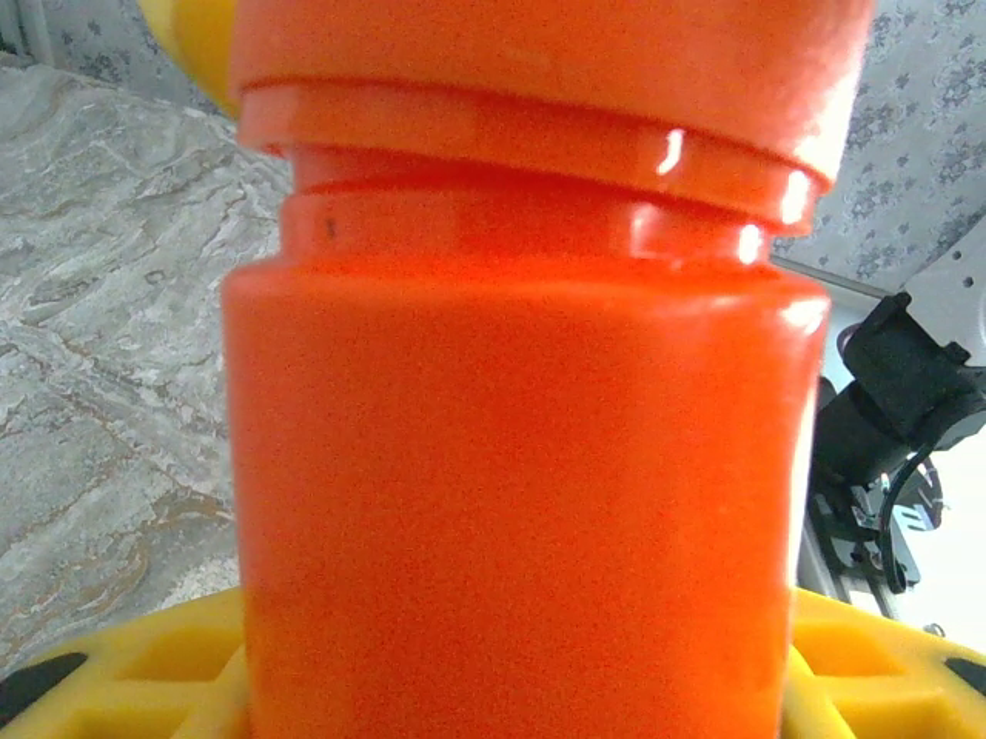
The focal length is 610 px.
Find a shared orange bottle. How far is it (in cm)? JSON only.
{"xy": [521, 353], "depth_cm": 4.6}
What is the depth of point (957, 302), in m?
0.351
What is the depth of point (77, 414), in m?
0.317
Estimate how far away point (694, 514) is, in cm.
4.9
